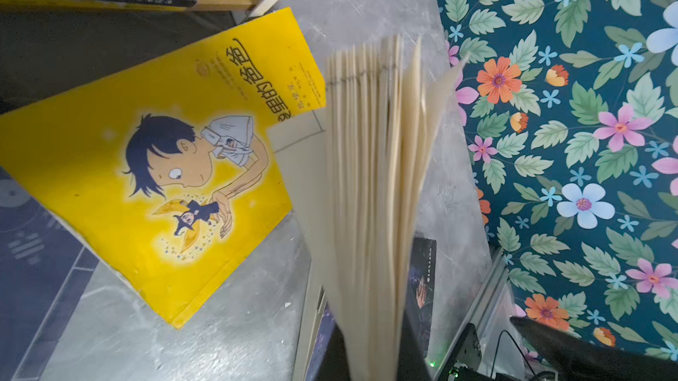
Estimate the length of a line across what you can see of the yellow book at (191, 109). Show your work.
True size ≈ 20.6 cm
Opposite edges: (76, 233), (285, 9)
Apparent size = sqrt((285 - 76)^2 + (233 - 9)^2) = 306 px
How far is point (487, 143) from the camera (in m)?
0.63
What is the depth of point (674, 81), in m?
0.43
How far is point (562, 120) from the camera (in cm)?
53.2
